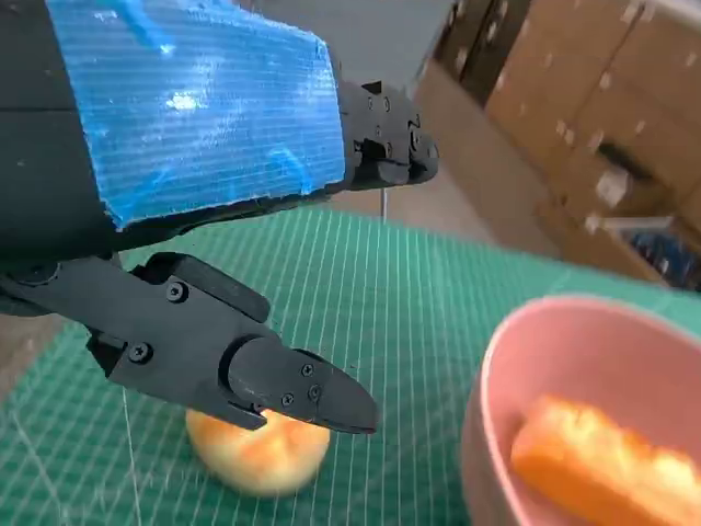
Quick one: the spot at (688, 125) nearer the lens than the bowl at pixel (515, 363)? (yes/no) No
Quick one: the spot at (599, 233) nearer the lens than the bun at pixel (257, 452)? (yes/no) No
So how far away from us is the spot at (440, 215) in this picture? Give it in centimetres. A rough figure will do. The estimated depth of the spot at (440, 215) from the camera is 168 centimetres.
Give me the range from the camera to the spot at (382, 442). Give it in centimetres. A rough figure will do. In this image, the depth of the spot at (382, 442) is roughly 26 centimetres.
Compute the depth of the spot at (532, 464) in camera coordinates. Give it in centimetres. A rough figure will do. Measured from the camera, the spot at (532, 464) is 23 centimetres away.
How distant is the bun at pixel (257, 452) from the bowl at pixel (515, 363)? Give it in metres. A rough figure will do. The actual distance between the bowl at pixel (515, 363) and the bun at pixel (257, 452) is close to 0.15 metres.
